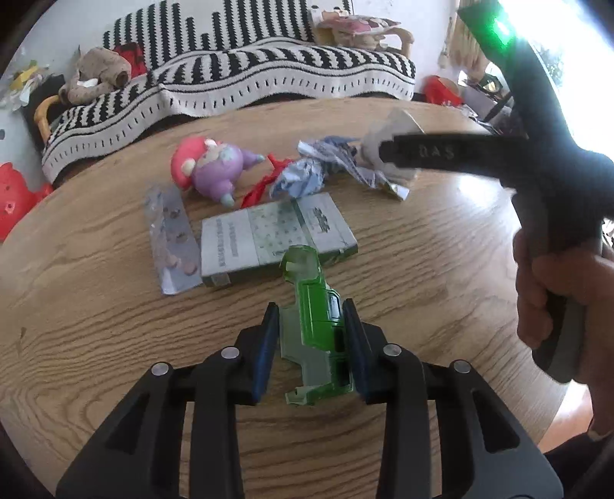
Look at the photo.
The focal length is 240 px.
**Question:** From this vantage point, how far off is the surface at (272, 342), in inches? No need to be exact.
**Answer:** Approx. 4 in

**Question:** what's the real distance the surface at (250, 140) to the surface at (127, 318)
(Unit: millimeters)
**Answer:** Approx. 231 mm

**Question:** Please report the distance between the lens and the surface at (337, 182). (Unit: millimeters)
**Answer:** Approx. 212 mm

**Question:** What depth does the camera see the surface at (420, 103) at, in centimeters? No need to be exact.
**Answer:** Approx. 41 cm

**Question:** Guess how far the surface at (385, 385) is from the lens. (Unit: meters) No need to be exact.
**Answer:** Approx. 0.06 m

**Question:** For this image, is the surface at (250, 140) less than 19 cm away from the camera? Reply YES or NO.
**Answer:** NO

